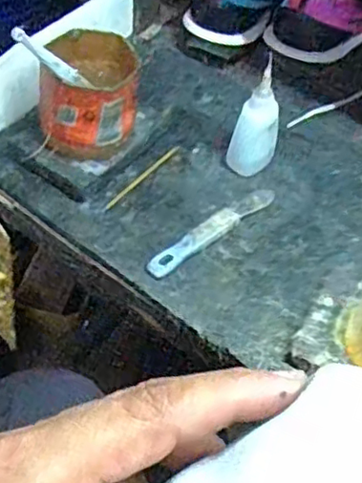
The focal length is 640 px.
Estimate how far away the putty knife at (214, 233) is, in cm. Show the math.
Edge pixels: (149, 273), (269, 190)
True size across the view ~ 11.7 cm
Size in pixels = sqrt((269 - 149)**2 + (273 - 190)**2) = 146 px
Depth = focal length * true size / size in pixels = 640 * 11.7 / 146 = 51.3 cm
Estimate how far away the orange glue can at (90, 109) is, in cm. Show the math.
Edge pixels: (88, 29), (88, 159)
True size across the view ~ 10.8 cm
Size in pixels = 159 - 29 = 130 px
Depth = focal length * true size / size in pixels = 640 * 10.8 / 130 = 53.2 cm
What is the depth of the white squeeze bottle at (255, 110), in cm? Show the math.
Edge pixels: (271, 51), (232, 170)
True size across the view ~ 10.3 cm
Size in pixels = sqrt((271 - 232)**2 + (170 - 51)**2) = 125 px
Depth = focal length * true size / size in pixels = 640 * 10.3 / 125 = 52.7 cm
